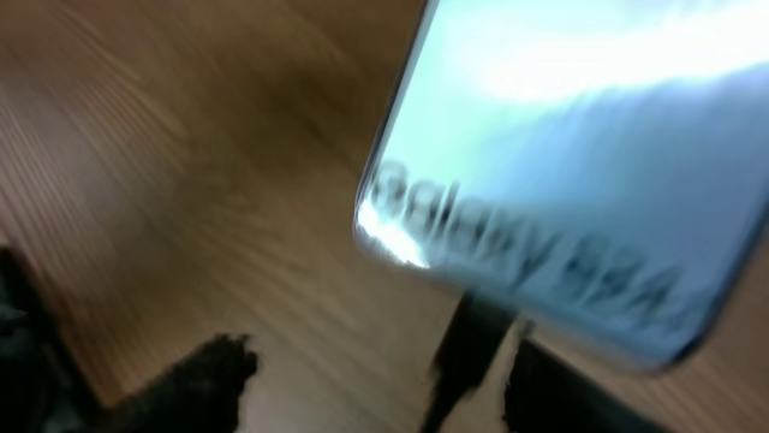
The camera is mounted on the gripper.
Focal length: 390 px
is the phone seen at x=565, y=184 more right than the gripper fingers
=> Yes
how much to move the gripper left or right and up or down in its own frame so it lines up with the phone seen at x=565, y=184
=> Right: 1.6 inches, then up: 1.7 inches
